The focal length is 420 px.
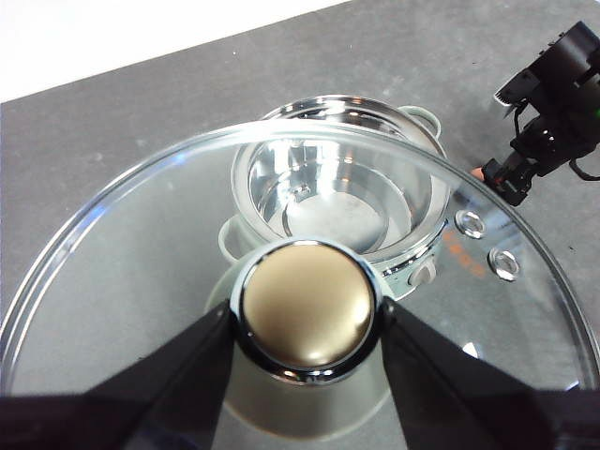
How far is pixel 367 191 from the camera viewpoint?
1.497 feet

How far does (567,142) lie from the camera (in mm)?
438

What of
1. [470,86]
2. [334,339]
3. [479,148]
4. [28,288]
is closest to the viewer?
[334,339]

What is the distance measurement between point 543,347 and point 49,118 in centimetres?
77.8

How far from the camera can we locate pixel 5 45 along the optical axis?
2.093 ft

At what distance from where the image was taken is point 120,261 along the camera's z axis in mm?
539

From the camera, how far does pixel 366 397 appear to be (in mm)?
132

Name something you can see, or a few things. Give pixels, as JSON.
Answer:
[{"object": "clear glass lid", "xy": [142, 244]}]

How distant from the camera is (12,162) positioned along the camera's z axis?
0.639 m

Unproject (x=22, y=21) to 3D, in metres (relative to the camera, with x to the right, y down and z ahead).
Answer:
(-0.420, -0.302, 0.625)

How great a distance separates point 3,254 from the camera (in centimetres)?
54.9

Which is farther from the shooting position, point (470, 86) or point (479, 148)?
point (470, 86)

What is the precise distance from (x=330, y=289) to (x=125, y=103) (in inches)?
27.79

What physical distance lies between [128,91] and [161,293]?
1.309 ft

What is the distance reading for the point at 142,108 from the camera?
0.708 m

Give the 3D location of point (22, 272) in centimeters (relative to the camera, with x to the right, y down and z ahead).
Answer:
(-35.5, 5.8, 53.5)

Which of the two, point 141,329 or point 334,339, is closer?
point 334,339

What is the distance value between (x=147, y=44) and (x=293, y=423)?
30.86 inches
